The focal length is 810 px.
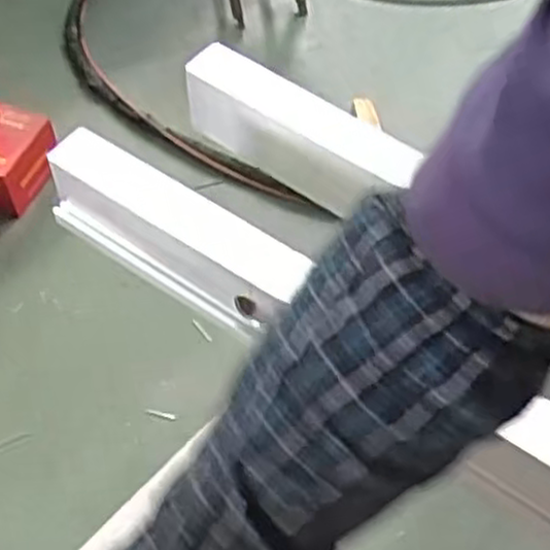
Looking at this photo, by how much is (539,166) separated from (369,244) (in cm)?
7.8

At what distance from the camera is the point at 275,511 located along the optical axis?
360 millimetres

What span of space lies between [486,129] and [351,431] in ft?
0.424

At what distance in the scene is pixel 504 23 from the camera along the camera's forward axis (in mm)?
1653

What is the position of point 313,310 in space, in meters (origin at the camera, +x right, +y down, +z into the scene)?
(0.015, 0.015, 0.330)

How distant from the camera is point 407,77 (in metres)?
1.590

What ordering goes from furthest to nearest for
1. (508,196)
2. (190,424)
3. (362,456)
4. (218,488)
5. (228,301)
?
1. (190,424)
2. (228,301)
3. (218,488)
4. (362,456)
5. (508,196)

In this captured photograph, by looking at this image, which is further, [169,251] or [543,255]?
[169,251]

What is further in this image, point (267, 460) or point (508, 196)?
point (267, 460)

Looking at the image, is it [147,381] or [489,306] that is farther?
[147,381]

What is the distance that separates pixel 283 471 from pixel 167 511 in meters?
0.088

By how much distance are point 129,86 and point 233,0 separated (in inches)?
11.75

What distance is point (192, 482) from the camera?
39.3cm

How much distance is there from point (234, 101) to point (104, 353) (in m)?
0.655

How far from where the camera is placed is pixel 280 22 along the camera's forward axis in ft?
5.422

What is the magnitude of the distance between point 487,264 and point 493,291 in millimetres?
12

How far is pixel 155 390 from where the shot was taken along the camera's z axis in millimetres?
1199

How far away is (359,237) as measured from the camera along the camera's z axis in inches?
12.66

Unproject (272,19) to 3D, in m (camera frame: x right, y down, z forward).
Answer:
(-0.008, -0.499, 1.644)

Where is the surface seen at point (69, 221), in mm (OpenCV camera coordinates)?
(-177, -45, 690)

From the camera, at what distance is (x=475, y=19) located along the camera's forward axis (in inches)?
64.55

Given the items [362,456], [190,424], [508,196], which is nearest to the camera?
[508,196]

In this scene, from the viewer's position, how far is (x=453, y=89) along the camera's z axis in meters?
1.587
